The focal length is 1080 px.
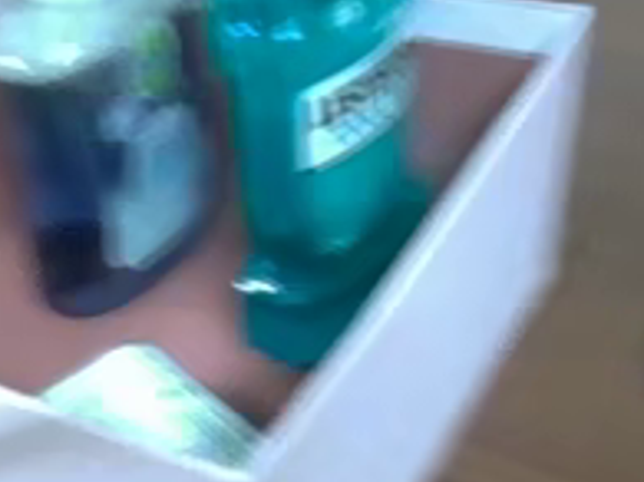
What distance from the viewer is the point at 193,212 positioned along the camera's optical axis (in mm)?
388

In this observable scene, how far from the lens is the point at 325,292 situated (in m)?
0.329

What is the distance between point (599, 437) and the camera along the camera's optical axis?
12.87 inches

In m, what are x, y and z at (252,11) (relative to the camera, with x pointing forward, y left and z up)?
(0.278, 0.019, 0.057)

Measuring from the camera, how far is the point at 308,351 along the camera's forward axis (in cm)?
34.2

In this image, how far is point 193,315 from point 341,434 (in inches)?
6.12

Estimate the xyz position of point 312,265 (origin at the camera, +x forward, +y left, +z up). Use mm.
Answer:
(325, 4, -8)

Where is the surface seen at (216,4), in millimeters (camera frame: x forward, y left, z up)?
(283, 28, 60)

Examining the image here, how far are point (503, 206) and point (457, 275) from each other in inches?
1.19

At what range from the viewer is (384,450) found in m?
0.264

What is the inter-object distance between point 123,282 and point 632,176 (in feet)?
0.625

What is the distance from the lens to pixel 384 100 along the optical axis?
31.4 centimetres

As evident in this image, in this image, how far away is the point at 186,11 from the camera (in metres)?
0.349

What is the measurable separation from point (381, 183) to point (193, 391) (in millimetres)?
82

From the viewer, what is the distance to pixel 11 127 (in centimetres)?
33.1

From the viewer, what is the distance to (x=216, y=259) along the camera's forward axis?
1.304ft

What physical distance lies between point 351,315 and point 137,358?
6.7 cm
